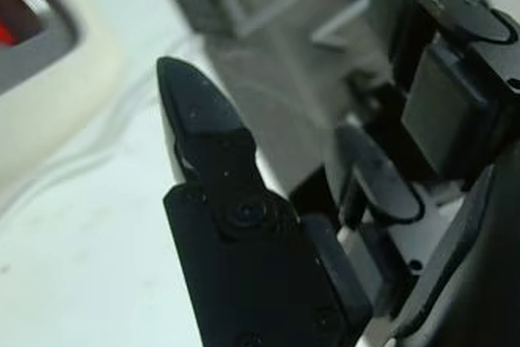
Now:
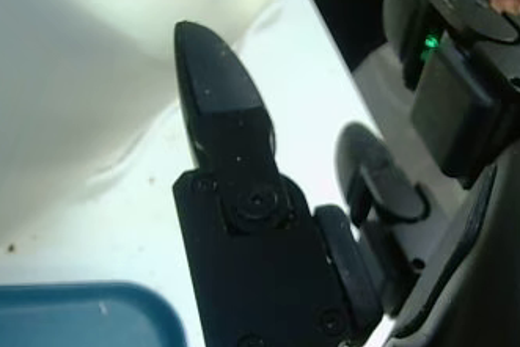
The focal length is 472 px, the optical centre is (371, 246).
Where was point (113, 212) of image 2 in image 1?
out of view
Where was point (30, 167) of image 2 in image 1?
out of view
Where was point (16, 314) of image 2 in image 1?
out of view
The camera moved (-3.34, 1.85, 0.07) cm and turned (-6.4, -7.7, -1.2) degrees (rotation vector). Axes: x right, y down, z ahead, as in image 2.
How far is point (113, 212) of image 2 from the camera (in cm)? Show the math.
In image 1: out of view, so can't triangulate
Estimated depth: about 25.9 cm
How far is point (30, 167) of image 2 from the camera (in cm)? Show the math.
In image 1: out of view, so can't triangulate
Estimated depth: about 15.2 cm
